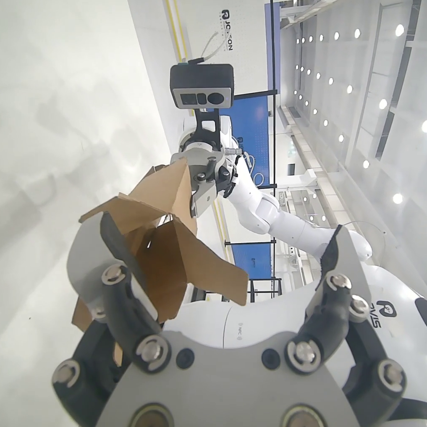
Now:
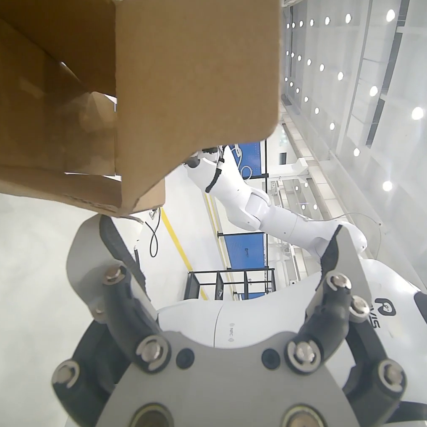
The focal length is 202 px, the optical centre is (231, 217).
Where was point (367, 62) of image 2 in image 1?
[376, 76]
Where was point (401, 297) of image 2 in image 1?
[403, 301]
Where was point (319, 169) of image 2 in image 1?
[328, 180]
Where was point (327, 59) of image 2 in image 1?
[336, 73]
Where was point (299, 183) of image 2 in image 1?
[307, 194]
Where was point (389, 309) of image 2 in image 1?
[390, 311]
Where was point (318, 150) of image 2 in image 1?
[326, 161]
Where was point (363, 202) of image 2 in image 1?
[373, 214]
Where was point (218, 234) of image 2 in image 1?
[225, 243]
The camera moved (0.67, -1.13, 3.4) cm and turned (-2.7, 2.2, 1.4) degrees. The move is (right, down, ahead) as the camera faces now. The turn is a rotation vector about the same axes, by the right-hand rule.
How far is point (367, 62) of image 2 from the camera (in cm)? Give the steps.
Same point in image 1: (376, 76)
Lens distortion: too large to triangulate
Depth ≈ 398.9 cm
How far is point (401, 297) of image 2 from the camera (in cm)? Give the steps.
Same point in image 1: (403, 301)
Lens distortion: too large to triangulate
Depth ≈ 34.7 cm
